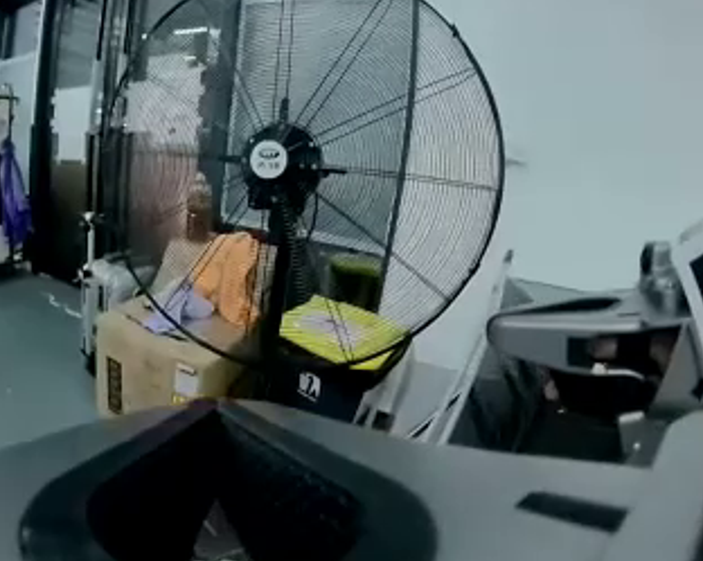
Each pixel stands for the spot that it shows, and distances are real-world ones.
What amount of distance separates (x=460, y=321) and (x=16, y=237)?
9.434 feet

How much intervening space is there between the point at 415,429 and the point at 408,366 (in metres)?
0.22

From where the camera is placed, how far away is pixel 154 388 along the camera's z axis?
3.102 ft

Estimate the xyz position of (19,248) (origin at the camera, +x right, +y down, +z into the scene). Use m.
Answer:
(-2.531, -0.177, 1.815)

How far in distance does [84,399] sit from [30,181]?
193.3cm

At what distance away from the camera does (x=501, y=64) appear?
1122mm

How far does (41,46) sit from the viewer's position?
4.753 feet

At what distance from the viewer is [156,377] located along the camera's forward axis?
932 millimetres

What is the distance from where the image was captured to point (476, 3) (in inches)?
42.08

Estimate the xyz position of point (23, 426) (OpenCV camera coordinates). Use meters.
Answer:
(-1.149, 0.628, 0.859)

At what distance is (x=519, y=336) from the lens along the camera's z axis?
25.7cm

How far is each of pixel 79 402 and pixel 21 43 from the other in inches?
125.33

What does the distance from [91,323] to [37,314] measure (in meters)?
0.90

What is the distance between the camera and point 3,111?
1362 millimetres

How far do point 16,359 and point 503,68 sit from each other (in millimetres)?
2445

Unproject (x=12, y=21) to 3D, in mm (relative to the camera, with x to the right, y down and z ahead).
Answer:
(-2899, -2452, 1535)

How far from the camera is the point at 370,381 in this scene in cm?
109.3

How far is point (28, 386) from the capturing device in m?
1.03
